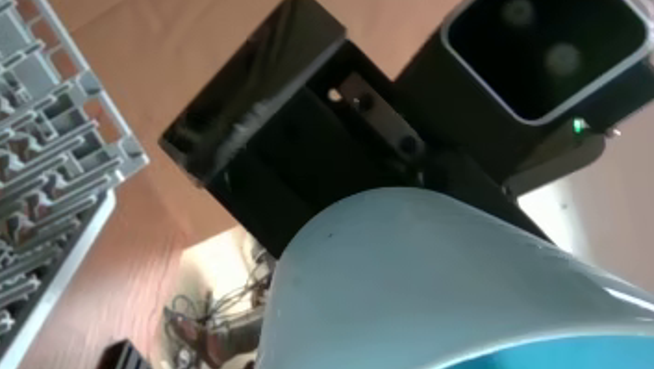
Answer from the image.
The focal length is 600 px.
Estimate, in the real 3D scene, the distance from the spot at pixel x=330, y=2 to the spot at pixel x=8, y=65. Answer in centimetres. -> About 45 cm apart.
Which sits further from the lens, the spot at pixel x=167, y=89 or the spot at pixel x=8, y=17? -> The spot at pixel x=167, y=89 is the farther one.
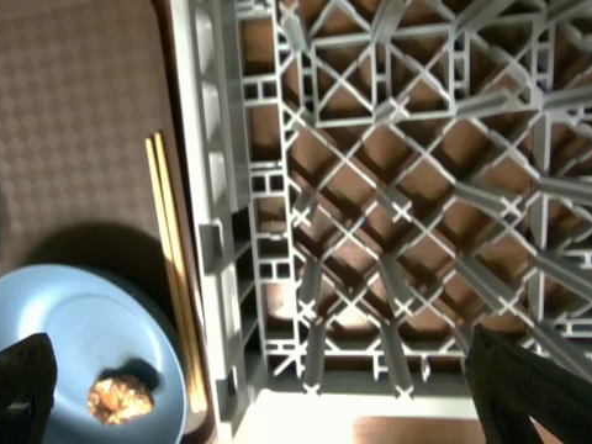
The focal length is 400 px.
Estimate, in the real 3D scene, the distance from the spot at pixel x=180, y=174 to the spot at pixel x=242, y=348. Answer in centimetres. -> About 14 cm apart.
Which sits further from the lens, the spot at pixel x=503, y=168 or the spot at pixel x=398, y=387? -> The spot at pixel x=503, y=168 is the farther one.
